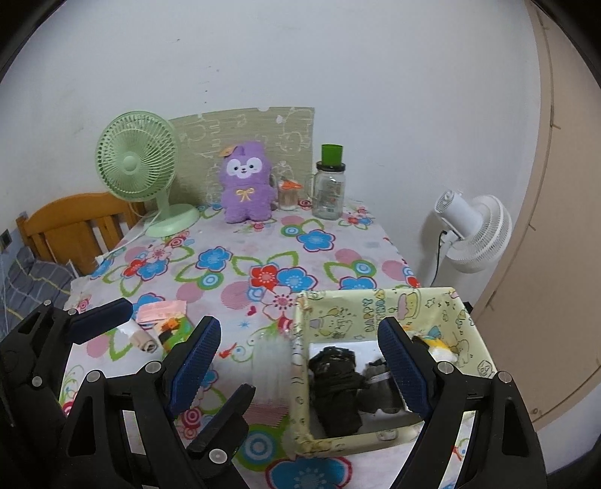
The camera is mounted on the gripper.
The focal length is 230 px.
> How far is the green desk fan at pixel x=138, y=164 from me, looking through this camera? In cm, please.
37.0 centimeters
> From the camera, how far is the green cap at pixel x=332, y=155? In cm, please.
50.0 centimeters
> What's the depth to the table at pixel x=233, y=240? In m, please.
0.502 meters
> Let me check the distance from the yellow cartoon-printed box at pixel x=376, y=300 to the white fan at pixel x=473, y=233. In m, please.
0.596 meters
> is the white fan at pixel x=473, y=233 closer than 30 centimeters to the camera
no
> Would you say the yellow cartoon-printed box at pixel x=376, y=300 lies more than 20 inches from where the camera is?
no
